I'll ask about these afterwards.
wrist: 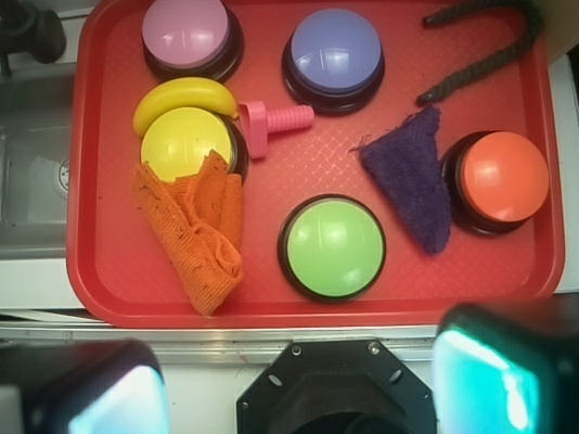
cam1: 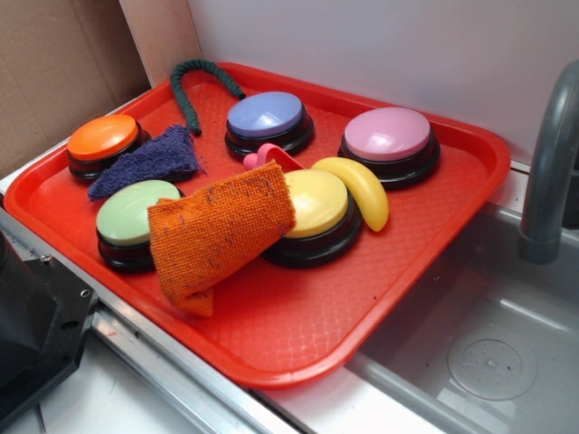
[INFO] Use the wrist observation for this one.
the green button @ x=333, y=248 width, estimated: 83 millimeters
